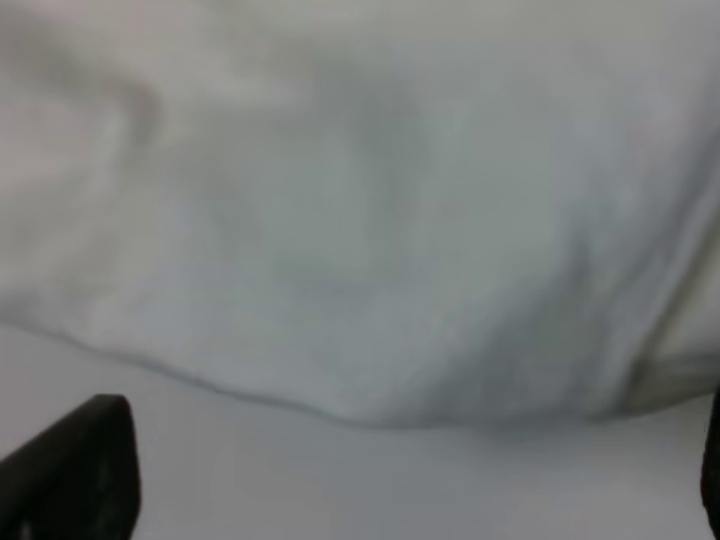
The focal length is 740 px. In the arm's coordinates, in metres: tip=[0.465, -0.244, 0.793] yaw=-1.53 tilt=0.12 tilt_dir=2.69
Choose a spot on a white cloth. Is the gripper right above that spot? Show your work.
White cloth: at (298, 124)
Spot straight below the gripper: (421, 276)
Error right in the image ≈ -0.029 m
Error up in the image ≈ 0.032 m
Image right, in the arm's axes = (cos(yaw), sin(yaw)) = (cos(-1.53), sin(-1.53)) = (0.041, -0.999)
Image up, in the arm's axes = (-sin(yaw), cos(yaw)) = (0.999, 0.041)
Move = error right · image right + error up · image up = -0.029 · (0.041, -0.999) + 0.032 · (0.999, 0.041) = (0.031, 0.030) m
Goal = tip + move = (0.465, -0.244) + (0.031, 0.030) = (0.496, -0.214) m
Length of the move = √(0.031² + 0.030²) = 0.043 m
Lined up (within 0.02 m)? 0.043 ≥ 0.02, so no
